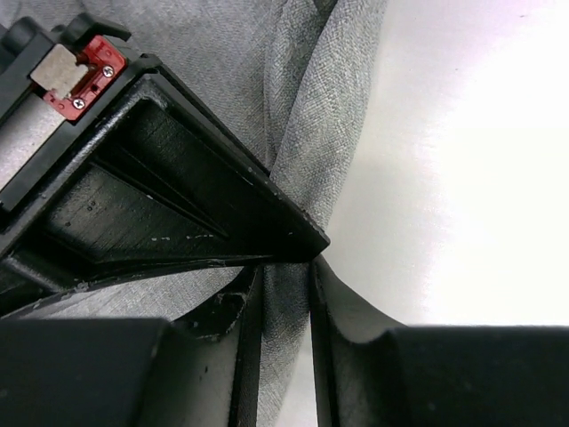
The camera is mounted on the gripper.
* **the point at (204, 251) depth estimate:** 11 cm.
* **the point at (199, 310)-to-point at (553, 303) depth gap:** 4 cm.
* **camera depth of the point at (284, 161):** 13 cm.
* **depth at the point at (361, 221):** 14 cm.
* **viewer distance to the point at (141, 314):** 19 cm.
